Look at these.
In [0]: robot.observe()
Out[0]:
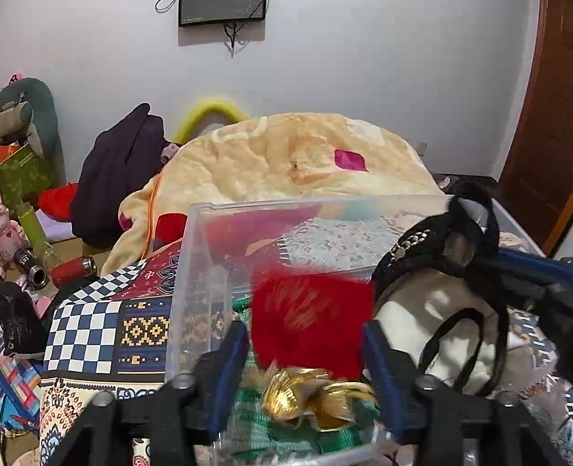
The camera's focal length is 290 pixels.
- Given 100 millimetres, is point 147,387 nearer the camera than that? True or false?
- false
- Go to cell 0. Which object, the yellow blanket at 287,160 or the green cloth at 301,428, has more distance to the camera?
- the yellow blanket
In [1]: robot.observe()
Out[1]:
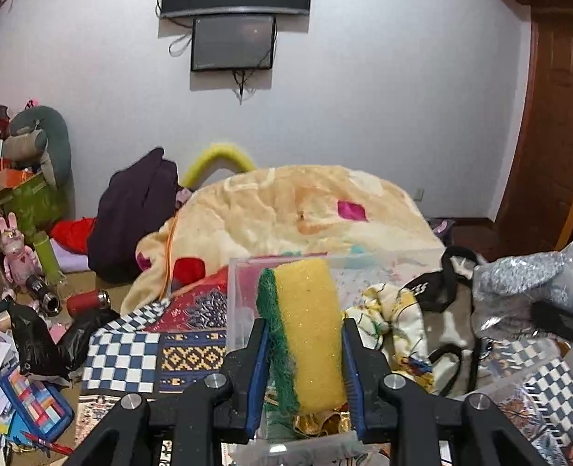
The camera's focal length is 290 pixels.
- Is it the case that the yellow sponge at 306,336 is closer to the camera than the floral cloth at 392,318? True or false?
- true
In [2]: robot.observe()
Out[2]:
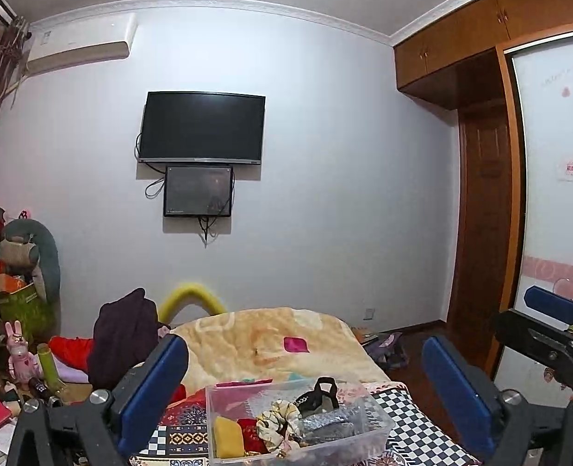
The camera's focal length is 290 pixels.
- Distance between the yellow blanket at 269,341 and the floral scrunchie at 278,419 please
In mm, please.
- 586 millimetres
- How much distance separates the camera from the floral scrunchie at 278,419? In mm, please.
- 337 millimetres
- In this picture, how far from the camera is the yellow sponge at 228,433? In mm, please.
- 297 millimetres
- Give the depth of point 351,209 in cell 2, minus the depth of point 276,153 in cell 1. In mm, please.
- 406 millimetres
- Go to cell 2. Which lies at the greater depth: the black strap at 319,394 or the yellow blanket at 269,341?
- the yellow blanket
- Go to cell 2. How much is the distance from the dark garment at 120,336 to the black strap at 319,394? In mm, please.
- 780 millimetres
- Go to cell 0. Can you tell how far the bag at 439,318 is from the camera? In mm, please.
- 145 millimetres
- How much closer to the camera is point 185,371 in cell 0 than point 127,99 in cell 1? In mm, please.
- 1093 millimetres
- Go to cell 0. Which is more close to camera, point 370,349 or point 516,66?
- point 370,349
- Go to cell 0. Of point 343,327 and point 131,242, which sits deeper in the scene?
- point 131,242
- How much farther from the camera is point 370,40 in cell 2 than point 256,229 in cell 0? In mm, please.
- 1663 millimetres
